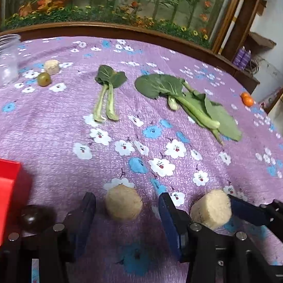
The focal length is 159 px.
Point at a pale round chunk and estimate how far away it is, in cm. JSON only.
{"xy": [124, 203], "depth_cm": 11.7}
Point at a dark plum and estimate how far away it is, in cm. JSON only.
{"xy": [33, 214], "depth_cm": 9.2}
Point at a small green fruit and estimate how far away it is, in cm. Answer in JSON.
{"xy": [44, 79], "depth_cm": 20.2}
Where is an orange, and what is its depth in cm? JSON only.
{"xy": [247, 99], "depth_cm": 35.5}
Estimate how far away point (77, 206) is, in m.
0.123
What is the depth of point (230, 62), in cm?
106.7
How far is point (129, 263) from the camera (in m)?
0.103
